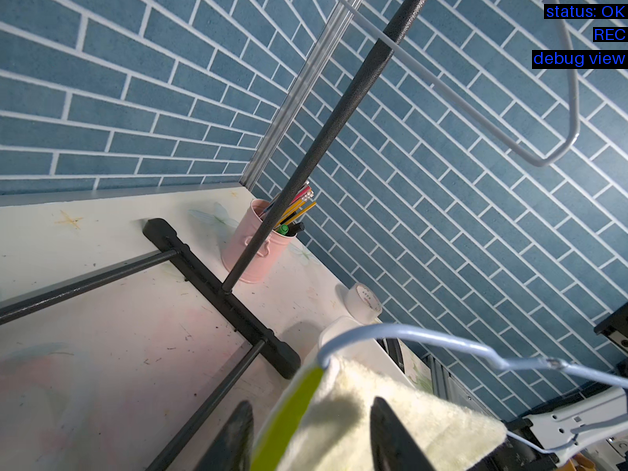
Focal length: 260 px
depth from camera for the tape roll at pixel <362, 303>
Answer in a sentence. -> It's 24.3 inches away.
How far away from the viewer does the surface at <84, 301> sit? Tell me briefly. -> Roughly 11.1 inches.
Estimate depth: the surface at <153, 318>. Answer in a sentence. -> The depth is 12.4 inches.
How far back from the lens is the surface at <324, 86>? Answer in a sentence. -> I'd estimate 27.6 inches.
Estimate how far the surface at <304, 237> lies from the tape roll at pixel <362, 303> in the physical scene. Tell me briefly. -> Roughly 11.0 inches in a straight line.
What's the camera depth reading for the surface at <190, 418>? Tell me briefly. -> Roughly 10.3 inches from the viewpoint.
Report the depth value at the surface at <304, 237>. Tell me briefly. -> 31.7 inches or so.
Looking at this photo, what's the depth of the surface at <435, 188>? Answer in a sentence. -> Its depth is about 26.2 inches.
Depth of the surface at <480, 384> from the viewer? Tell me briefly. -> 28.8 inches or so.
